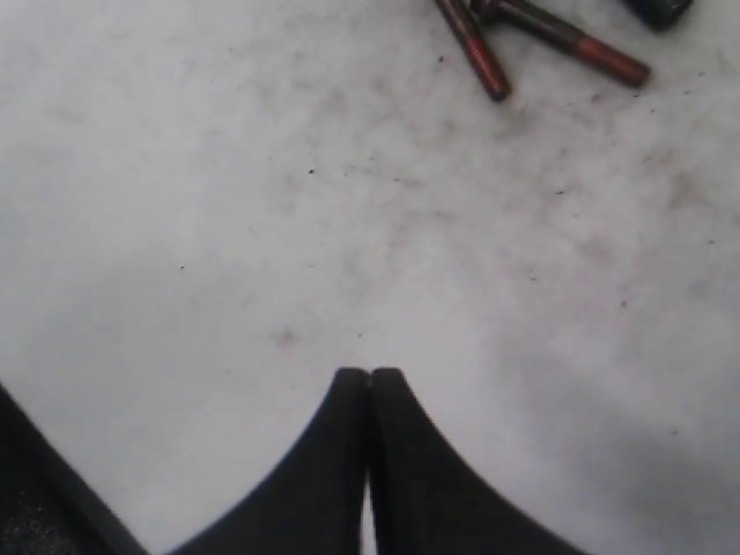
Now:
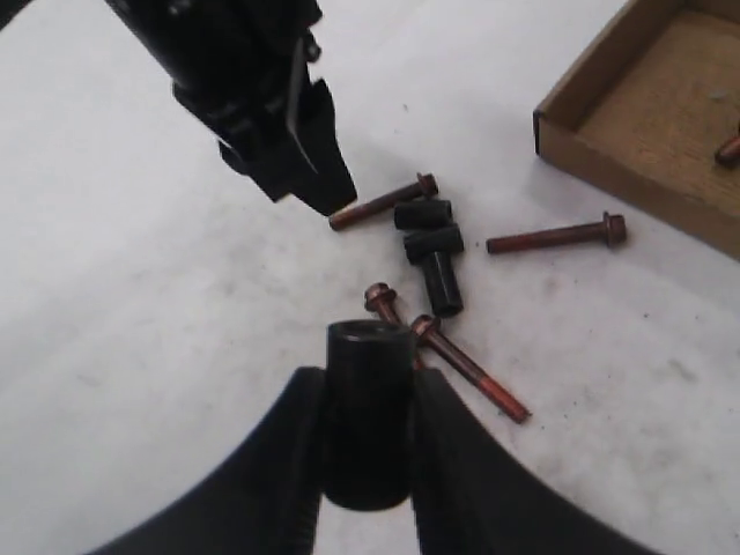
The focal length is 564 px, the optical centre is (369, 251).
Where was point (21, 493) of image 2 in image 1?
[20, 247]
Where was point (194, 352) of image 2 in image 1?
[181, 68]
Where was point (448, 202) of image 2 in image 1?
out of view
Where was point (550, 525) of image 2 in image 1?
on the gripper
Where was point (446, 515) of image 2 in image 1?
on the gripper
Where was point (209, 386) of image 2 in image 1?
[208, 109]
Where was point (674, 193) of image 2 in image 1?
out of view
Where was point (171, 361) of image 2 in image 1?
[155, 82]
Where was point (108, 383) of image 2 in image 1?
[85, 116]
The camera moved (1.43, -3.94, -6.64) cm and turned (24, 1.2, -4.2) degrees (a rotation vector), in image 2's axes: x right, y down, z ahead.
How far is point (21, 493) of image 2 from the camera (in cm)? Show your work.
Same point in image 1: (20, 247)
Lens distortion: small
With the camera's turn undone = (20, 247) rotated by (-24, -1.2, 4.2) degrees = (-34, 469)
Shift in x = -34 - 21 = -55 px
Pixels from centre = -34 - 369 = -403 px
Depth = (focal length * move right - pixels from centre * move ahead) / shift = (564 * 1.43 - (-403) * (-6.64)) / (-55) = (806.52 - 2675.92) / (-55) = -1869.4 / (-55) = 34.0 cm
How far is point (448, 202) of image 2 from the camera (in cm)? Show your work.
Same point in image 1: out of view, so can't triangulate
Estimated depth: about 34.2 cm
